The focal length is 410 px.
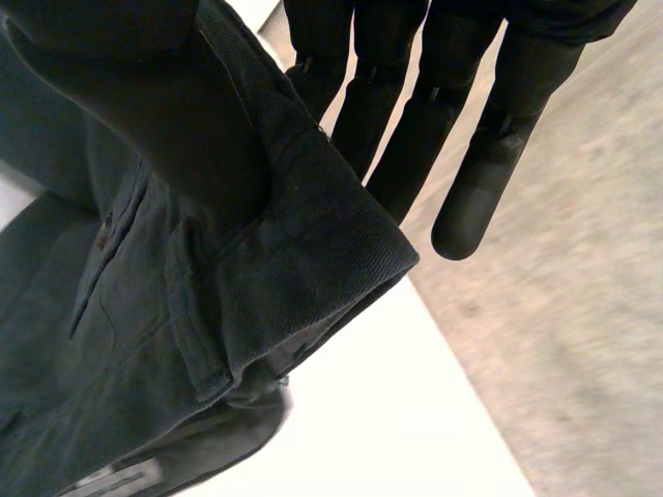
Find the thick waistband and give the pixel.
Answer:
[332,229]

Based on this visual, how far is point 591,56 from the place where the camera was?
1.672 feet
